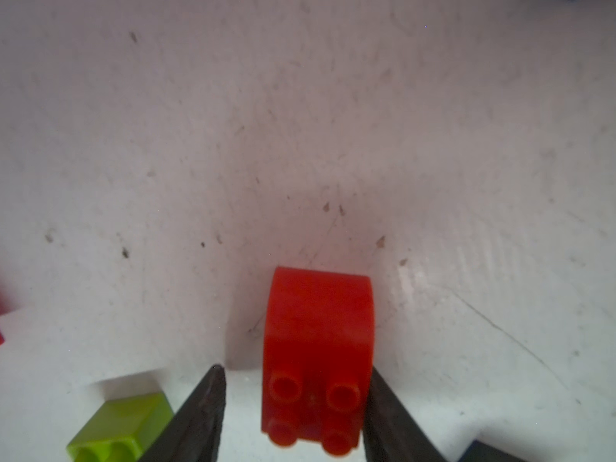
In the comparison between the surface at [233, 39] and the surface at [405, 397], the closer to the camera is the surface at [233, 39].
In the comparison between the surface at [177, 310] and the surface at [417, 137], the closer to the camera is the surface at [417, 137].
The surface at [177, 310] lies at a distance from the surface at [405, 397] of about 9.3 centimetres.
The surface at [317, 181] lies at roughly 8.1 centimetres from the camera.
The distance of the surface at [417, 137] from the surface at [434, 163] is about 0.9 centimetres.
The scene depth at the surface at [543, 216] is 7.9 centimetres.
From where the picture was taken, the surface at [434, 163] is about 7.8 centimetres away.
